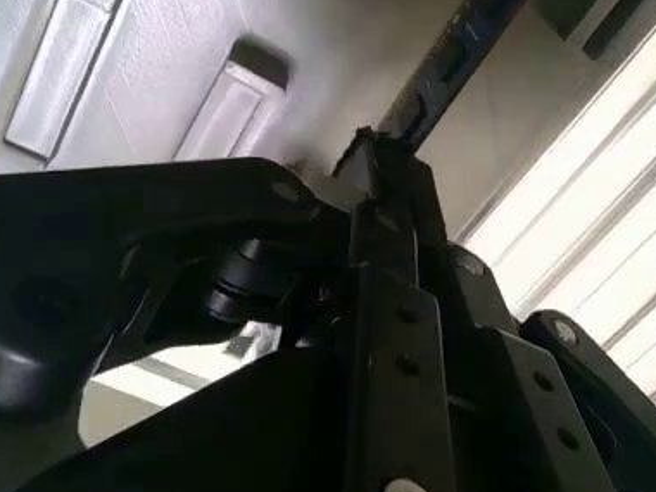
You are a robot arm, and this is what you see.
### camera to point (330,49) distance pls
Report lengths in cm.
18.4

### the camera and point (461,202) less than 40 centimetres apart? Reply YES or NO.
YES

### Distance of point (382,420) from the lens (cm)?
7.2

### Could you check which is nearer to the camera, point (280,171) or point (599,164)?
point (280,171)

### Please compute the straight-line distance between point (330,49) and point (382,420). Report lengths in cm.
13.2

